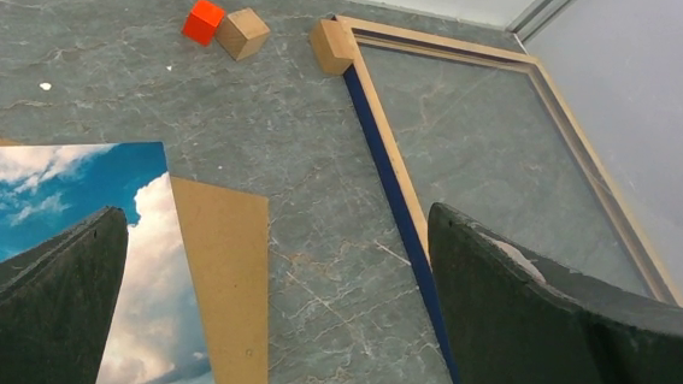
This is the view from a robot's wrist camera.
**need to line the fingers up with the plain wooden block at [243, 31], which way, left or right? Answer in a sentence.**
The plain wooden block at [243, 31] is positioned to the gripper's left.

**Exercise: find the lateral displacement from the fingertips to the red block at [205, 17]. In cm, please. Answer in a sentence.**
Lining my fingers up with the red block at [205, 17] takes a sideways move of 6.2 cm left.

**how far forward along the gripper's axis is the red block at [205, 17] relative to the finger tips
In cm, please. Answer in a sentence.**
Counting only the direction the gripper points, the red block at [205, 17] is ahead of the jaw tips by 29.0 cm.

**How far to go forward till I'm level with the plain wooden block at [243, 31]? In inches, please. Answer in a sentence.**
Along the tool axis, the plain wooden block at [243, 31] sits beyond the tool tip by 11.2 in.

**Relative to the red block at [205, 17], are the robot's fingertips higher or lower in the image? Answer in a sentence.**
The robot's fingertips are lower in the image.

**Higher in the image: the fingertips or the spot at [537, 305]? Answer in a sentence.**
The fingertips are higher in the image.

